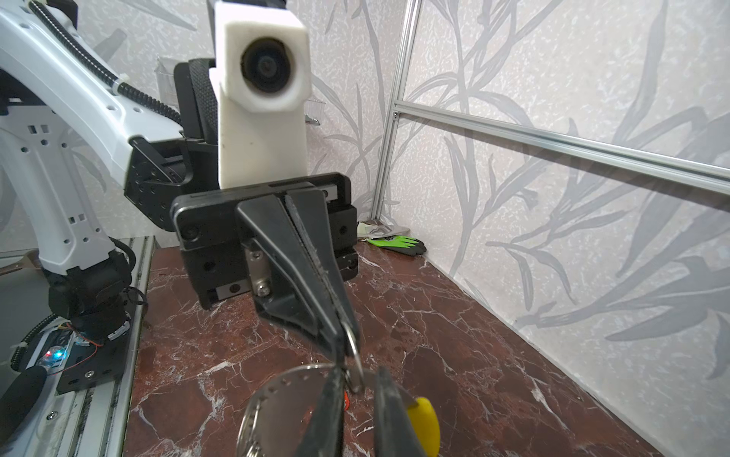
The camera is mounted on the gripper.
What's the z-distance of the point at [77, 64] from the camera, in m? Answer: 0.229 m
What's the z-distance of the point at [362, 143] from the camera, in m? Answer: 0.903 m
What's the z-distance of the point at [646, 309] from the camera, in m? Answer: 0.438 m
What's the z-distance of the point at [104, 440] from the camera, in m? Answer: 0.324 m
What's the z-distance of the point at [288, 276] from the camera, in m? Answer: 0.110 m
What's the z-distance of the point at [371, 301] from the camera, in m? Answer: 0.611 m
